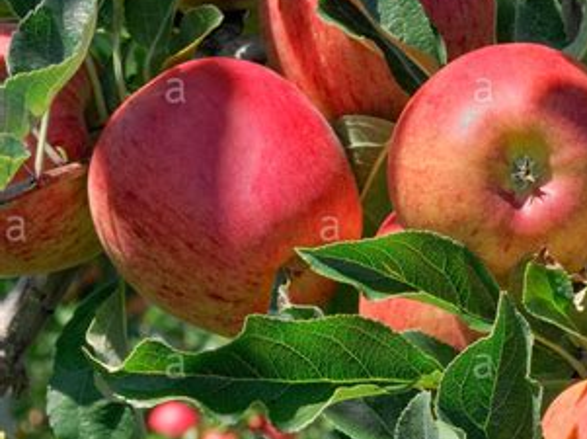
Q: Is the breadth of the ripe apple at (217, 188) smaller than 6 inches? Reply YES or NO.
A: YES
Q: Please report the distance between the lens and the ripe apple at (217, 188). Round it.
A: 32 inches or so.
